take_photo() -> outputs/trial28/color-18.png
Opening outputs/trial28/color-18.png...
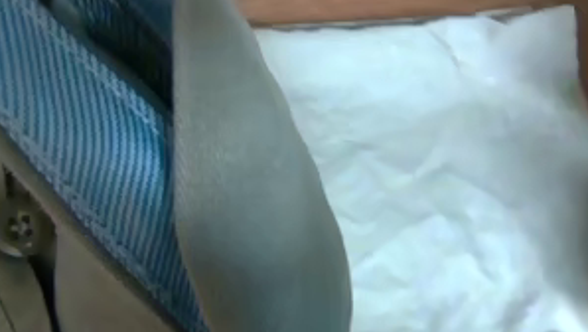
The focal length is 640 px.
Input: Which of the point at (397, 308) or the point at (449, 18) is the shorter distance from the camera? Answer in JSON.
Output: {"estimate": "point at (397, 308)"}
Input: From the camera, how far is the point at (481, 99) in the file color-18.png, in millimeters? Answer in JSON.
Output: {"estimate_mm": 354}
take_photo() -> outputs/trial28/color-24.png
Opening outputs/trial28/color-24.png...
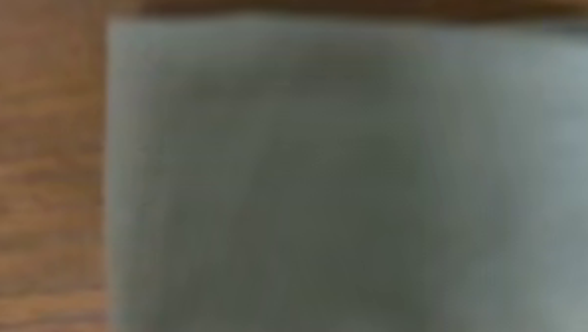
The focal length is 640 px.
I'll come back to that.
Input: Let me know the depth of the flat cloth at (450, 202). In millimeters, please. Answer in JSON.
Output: {"estimate_mm": 182}
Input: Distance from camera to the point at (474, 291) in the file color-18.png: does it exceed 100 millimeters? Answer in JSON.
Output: {"estimate": true}
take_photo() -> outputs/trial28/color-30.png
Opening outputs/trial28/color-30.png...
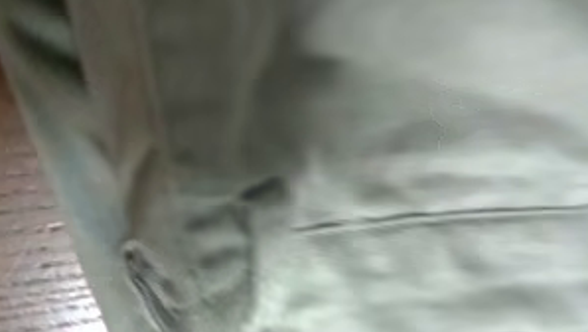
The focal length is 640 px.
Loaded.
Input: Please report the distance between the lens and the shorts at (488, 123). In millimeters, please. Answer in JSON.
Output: {"estimate_mm": 164}
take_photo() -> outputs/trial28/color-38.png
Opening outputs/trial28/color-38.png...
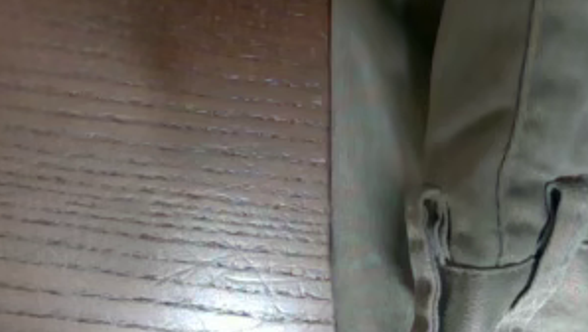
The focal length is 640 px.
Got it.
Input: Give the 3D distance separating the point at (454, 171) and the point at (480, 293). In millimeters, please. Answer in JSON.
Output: {"estimate_mm": 29}
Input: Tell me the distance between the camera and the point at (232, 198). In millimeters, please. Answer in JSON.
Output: {"estimate_mm": 158}
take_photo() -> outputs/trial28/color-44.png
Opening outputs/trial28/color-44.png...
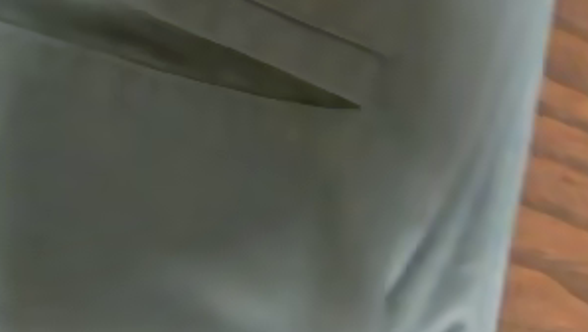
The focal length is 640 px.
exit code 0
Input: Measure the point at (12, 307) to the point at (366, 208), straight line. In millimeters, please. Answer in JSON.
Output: {"estimate_mm": 75}
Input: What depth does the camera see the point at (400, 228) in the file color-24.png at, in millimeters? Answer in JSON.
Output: {"estimate_mm": 183}
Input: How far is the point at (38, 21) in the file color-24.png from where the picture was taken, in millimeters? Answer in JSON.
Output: {"estimate_mm": 189}
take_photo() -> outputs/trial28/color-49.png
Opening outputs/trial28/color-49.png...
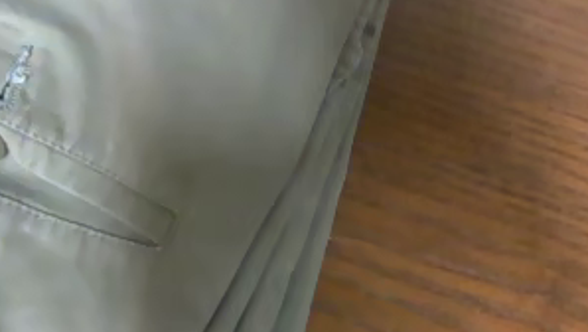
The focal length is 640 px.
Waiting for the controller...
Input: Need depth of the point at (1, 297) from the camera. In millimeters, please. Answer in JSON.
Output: {"estimate_mm": 185}
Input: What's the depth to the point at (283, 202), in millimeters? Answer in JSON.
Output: {"estimate_mm": 207}
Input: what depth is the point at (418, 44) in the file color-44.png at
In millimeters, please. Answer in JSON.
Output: {"estimate_mm": 146}
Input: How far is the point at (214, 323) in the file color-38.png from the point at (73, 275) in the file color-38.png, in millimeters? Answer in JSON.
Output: {"estimate_mm": 37}
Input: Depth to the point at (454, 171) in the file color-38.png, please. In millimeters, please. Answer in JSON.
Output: {"estimate_mm": 139}
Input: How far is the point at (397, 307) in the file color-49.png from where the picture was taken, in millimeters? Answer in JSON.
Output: {"estimate_mm": 220}
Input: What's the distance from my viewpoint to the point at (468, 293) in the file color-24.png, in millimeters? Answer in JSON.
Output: {"estimate_mm": 181}
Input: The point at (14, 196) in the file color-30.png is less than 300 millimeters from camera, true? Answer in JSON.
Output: {"estimate": true}
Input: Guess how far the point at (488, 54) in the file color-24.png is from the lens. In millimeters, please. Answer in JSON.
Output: {"estimate_mm": 186}
